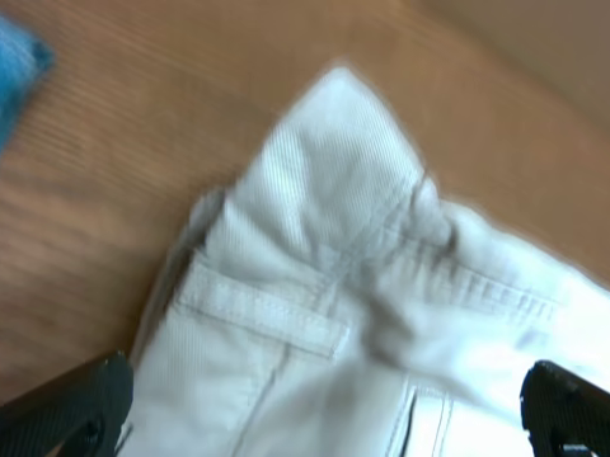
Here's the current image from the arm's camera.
depth order point column 539, row 389 vs point column 177, row 33 - farther = point column 177, row 33
point column 85, row 139-point column 528, row 227 closer to camera = point column 85, row 139
line length point column 177, row 33 to point column 539, row 389 = 23.8cm
point column 412, row 137 range from camera = 26.5cm
closer to camera (point column 67, row 295 vs point column 137, row 26) = point column 67, row 295
